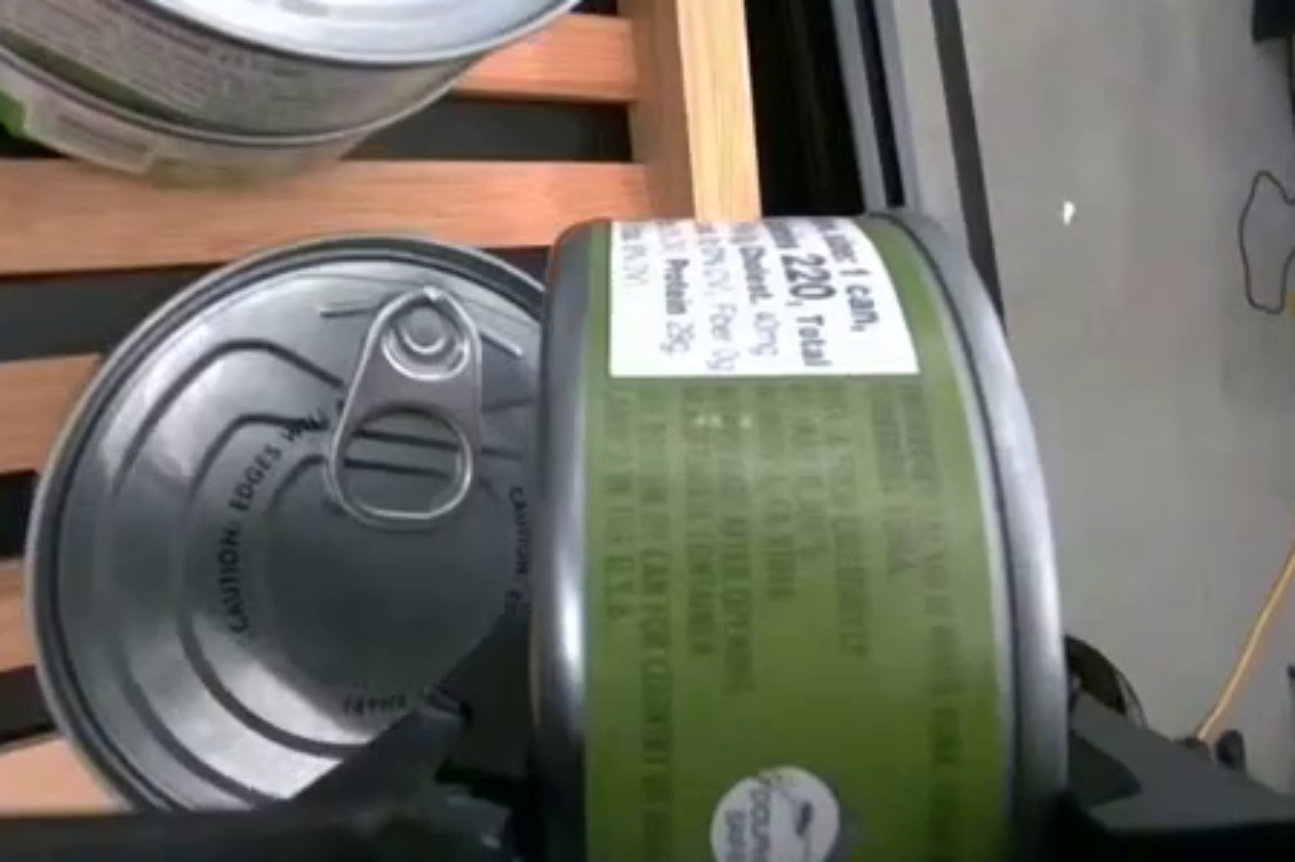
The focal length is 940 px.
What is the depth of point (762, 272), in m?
0.086
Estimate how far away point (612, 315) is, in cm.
8.2
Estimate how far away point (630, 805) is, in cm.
6.6
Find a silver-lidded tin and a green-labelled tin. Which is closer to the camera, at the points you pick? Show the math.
Silver-lidded tin: pixel (275, 569), depth ≈ 11.7 cm
Green-labelled tin: pixel (780, 609), depth ≈ 6.7 cm
Compare the depths: 6.7 < 11.7
Closer: green-labelled tin
